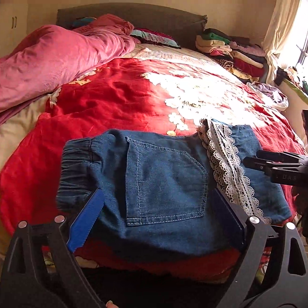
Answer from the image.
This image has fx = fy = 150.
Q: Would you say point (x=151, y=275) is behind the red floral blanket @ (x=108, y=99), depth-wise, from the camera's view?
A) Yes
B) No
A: B)
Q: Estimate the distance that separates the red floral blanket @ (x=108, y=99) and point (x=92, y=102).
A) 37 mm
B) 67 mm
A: A)
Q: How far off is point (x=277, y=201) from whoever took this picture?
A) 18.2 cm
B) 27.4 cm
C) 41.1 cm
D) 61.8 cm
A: A)
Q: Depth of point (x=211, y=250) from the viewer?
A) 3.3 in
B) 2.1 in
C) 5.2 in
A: C)
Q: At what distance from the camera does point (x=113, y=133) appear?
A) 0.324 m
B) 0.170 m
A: B)
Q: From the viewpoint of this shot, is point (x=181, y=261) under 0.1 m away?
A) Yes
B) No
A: B)
